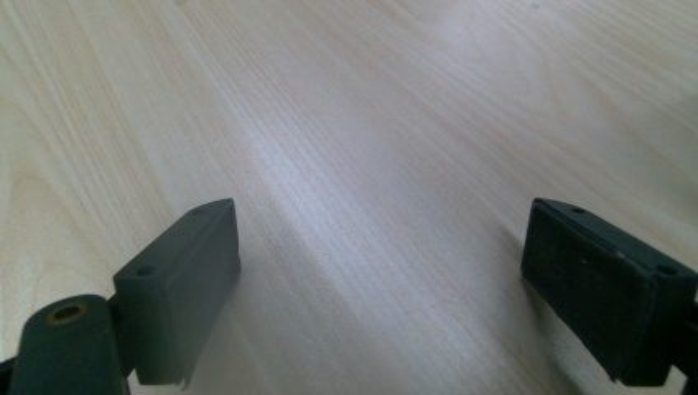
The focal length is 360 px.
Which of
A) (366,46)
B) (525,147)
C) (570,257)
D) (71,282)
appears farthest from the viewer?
(366,46)

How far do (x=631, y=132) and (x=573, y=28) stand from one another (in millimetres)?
56

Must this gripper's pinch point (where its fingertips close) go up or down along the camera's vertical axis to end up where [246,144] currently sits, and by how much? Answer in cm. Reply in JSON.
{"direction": "up", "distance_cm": 2.5}

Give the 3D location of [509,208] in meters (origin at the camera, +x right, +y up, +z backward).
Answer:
(0.051, -0.004, -0.113)

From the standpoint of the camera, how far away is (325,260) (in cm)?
10.5

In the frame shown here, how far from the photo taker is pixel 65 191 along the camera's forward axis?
0.116 metres

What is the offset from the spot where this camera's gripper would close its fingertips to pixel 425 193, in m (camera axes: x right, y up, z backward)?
(0.016, 0.008, -0.003)

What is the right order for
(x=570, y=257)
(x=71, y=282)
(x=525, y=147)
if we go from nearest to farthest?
(x=570, y=257), (x=71, y=282), (x=525, y=147)

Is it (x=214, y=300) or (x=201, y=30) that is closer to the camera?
(x=214, y=300)

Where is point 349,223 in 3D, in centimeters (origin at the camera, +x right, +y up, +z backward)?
(0.0, -0.8, -11.1)

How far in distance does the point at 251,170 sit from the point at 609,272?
0.100 m

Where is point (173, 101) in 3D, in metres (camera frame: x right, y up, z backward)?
(-0.066, 0.036, -0.134)

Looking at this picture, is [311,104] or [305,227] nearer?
[305,227]

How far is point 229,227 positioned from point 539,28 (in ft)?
0.496

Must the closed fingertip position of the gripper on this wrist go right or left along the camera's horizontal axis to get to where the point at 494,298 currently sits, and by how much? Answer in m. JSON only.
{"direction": "right", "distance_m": 0.032}

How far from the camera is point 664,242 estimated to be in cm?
10.7

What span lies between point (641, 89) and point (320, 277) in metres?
0.139

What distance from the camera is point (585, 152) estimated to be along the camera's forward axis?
0.122m

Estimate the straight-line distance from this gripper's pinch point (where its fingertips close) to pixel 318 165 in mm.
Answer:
27

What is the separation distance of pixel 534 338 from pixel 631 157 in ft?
0.243

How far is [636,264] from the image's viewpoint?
0.197 feet

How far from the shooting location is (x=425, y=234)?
0.358 ft

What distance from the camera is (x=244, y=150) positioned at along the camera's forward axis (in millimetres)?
124

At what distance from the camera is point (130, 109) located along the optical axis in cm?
13.3

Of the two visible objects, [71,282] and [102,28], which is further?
[102,28]

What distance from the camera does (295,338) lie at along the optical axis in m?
0.095

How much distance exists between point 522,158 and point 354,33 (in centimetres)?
8.5
